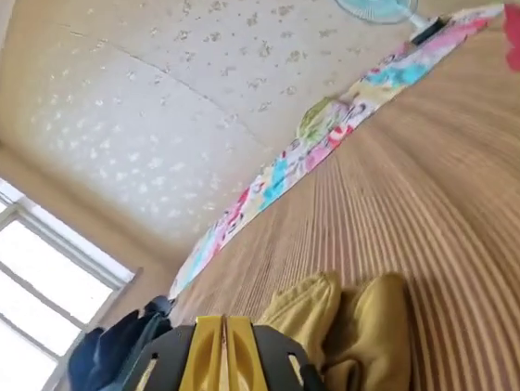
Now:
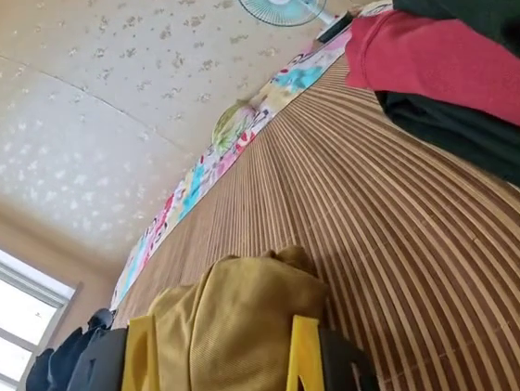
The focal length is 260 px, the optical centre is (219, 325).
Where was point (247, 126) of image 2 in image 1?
[341, 120]
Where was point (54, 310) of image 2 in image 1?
[110, 291]
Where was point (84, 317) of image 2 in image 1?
[141, 301]
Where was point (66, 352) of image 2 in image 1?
[117, 335]
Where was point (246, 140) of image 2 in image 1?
[341, 134]
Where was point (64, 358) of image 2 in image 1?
[114, 341]
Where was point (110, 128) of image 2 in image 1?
[190, 113]
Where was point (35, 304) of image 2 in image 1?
[92, 282]
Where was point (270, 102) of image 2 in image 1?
[366, 97]
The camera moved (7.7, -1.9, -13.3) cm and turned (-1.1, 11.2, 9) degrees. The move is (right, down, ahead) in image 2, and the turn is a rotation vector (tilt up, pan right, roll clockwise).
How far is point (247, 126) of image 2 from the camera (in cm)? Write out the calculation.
In image 1: (341, 120)
Lens distortion: too large to triangulate
Depth by eye ≈ 106.6 cm
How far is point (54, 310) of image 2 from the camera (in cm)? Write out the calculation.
In image 1: (110, 291)
Lens distortion: too large to triangulate
Depth by eye ≈ 246.3 cm
